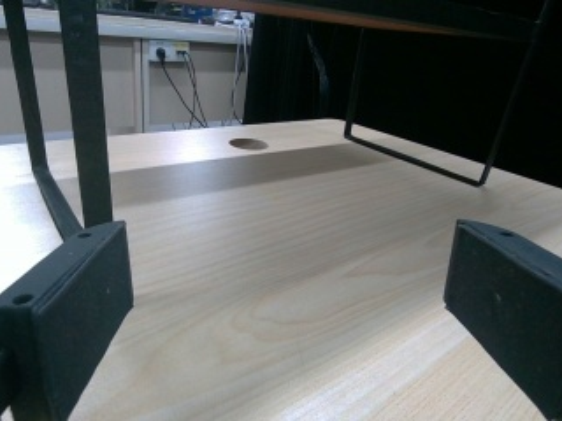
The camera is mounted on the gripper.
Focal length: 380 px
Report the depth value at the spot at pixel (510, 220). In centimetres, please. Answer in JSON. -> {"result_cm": 42.1}
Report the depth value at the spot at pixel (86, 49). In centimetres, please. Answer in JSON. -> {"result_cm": 14.9}
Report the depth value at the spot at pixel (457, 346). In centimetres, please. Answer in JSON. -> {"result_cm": 22.5}
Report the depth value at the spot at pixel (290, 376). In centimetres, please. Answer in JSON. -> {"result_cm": 18.8}
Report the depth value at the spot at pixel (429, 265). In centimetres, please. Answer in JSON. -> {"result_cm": 30.7}
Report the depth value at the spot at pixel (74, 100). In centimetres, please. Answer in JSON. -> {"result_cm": 15.6}
